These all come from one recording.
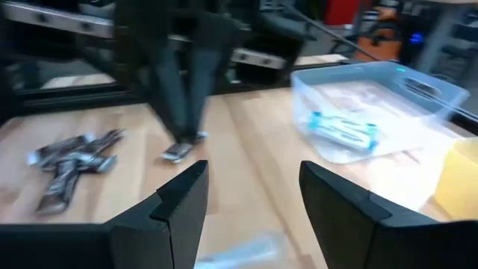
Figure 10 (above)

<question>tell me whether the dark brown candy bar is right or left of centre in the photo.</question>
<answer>Left</answer>
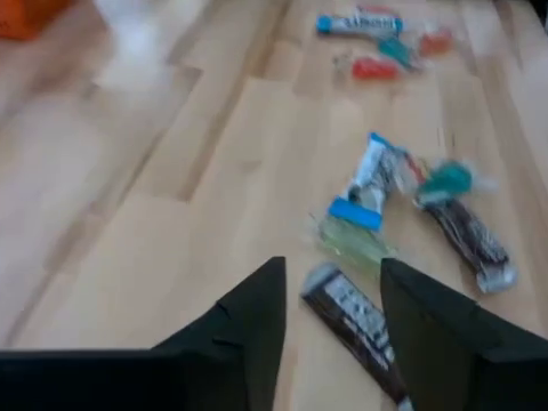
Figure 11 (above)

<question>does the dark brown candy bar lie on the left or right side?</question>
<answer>Right</answer>
